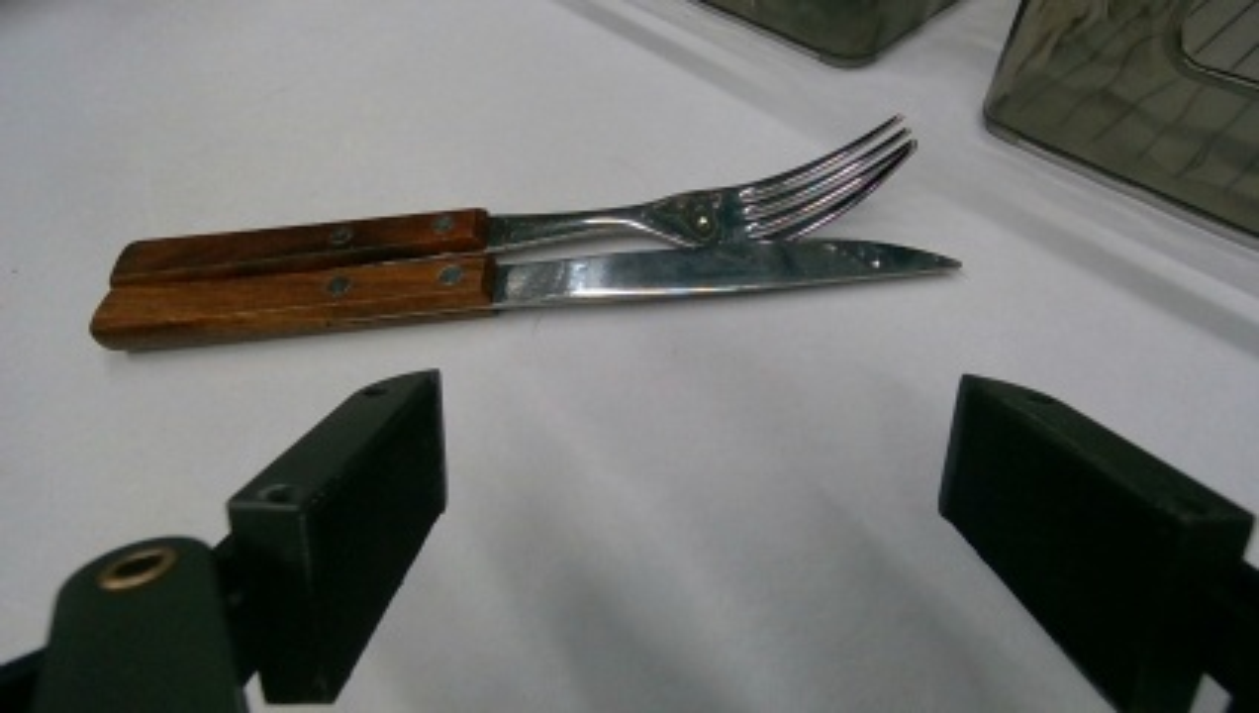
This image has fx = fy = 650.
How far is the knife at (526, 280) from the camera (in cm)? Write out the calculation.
Real size ≈ 19.0 cm
Edges: (92, 320), (897, 246)
Apparent size = √((897 - 92)² + (320 - 246)²) = 808 px
Distance = focal length × real size / apparent size = 650 × 19.0 / 808 = 15.3 cm
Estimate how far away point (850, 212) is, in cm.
16.1
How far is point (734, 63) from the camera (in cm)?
20.3
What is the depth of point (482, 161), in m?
0.188
